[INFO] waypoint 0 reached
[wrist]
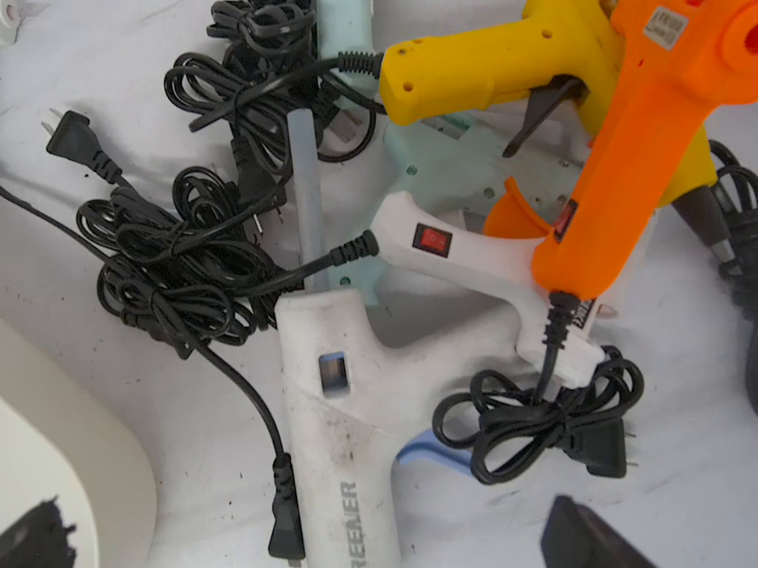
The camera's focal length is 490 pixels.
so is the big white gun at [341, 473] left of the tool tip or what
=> no
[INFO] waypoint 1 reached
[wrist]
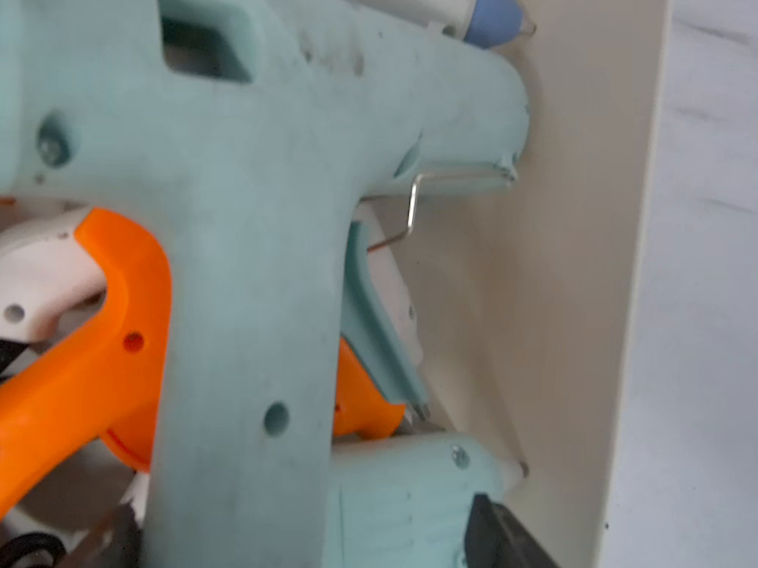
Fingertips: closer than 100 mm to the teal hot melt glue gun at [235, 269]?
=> yes
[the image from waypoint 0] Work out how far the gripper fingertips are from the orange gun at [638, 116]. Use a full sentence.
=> The gap between the jaw tips and the orange gun at [638, 116] is about 158 mm.
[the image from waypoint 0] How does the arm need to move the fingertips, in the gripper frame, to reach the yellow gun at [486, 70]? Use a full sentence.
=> The fingertips will meet the yellow gun at [486, 70] after a gripper-frame move of 74 mm to the right, 58 mm up and 162 mm forward.
